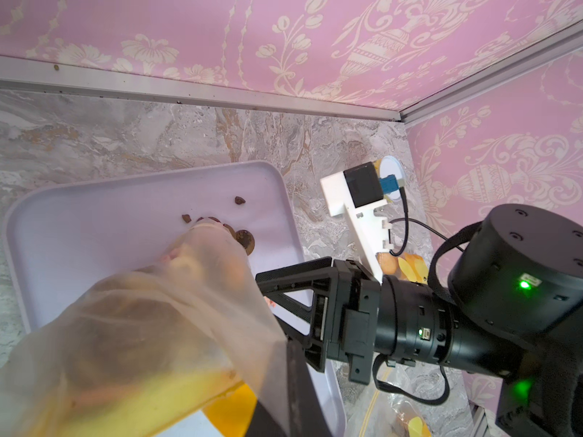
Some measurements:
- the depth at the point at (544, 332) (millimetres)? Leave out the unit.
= 140
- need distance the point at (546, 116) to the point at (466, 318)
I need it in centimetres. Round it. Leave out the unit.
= 52
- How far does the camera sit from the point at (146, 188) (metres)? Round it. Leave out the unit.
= 0.25
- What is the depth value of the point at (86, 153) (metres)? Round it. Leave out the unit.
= 0.22
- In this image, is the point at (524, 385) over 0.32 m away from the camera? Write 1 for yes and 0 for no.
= 0
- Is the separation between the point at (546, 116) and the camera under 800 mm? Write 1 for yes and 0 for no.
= 1
